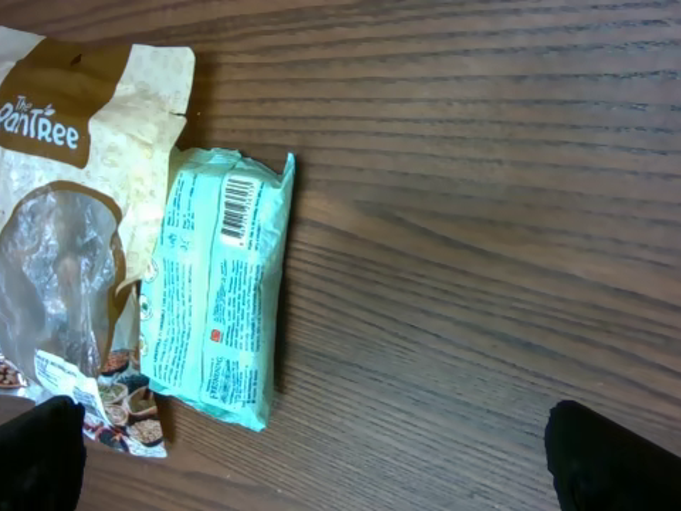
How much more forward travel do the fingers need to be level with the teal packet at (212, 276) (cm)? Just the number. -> 11.1
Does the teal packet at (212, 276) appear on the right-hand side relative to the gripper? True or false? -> False.
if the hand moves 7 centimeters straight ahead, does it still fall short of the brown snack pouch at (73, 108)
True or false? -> True.
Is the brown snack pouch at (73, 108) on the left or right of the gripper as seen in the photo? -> left
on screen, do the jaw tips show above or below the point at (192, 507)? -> Above.
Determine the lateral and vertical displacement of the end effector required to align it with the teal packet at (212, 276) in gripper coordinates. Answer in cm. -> left by 5.2; down by 2.4
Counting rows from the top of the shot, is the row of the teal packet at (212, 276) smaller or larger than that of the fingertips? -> Smaller.
